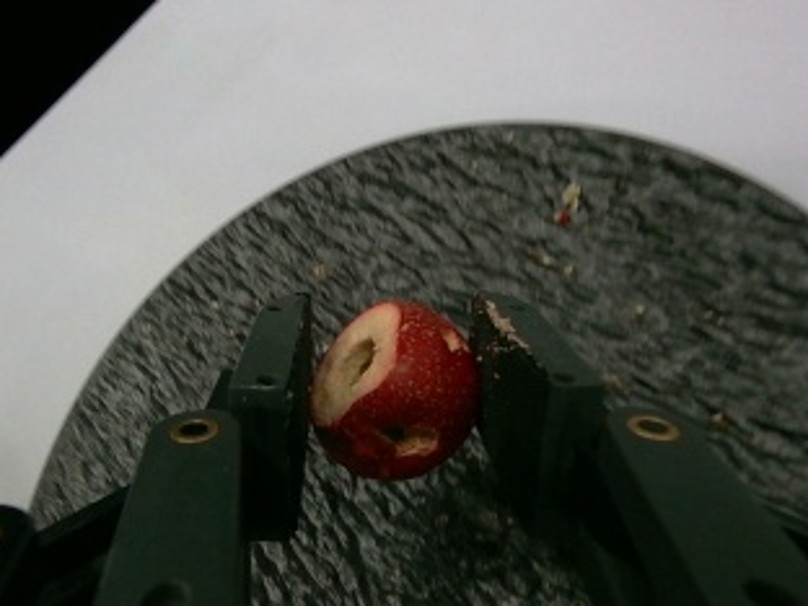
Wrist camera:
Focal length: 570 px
<question>For a two-finger grasp, how wide is the small red fruit located at [400, 389]? No need to be exact. Don't use digits.</question>
<answer>Three centimetres</answer>
<question>Depth of the plate located at [713, 299] from the viewer? No need to be exact. Don't use digits.</question>
<answer>Twelve centimetres</answer>
<question>Work out how far the small red fruit located at [400, 389] is from the plate located at [713, 299]. No need to be exact. Don't use digits.</question>
<answer>Eight centimetres</answer>
<question>How far back from the lens is the small red fruit located at [400, 389]? No need to be exact. Don't use digits.</question>
<answer>Nine centimetres</answer>
